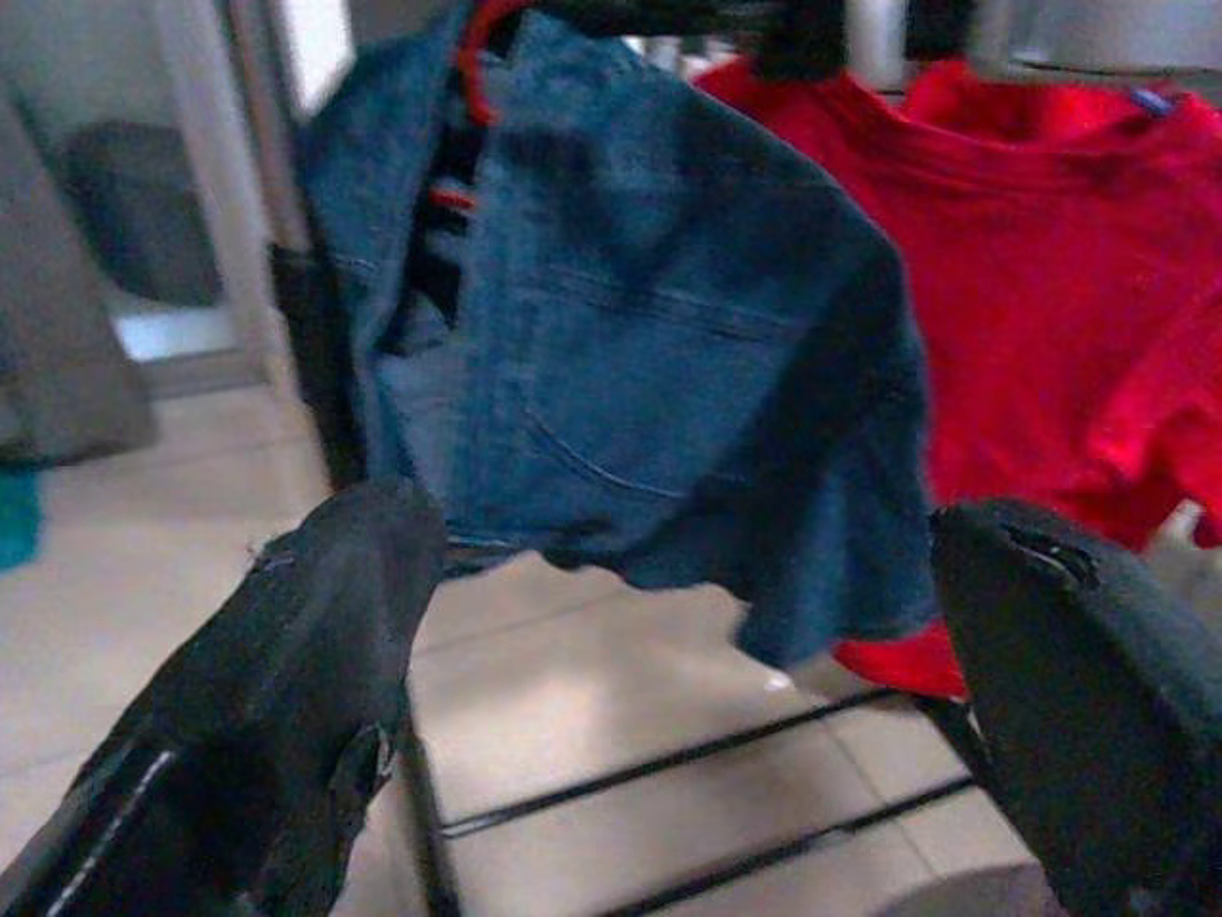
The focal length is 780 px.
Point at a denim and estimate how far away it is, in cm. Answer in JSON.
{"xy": [669, 396], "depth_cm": 40.2}
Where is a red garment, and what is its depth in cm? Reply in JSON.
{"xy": [1051, 214], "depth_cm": 45.9}
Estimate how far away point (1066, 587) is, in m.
0.073
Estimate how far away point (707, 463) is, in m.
0.420
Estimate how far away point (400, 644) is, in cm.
8.9
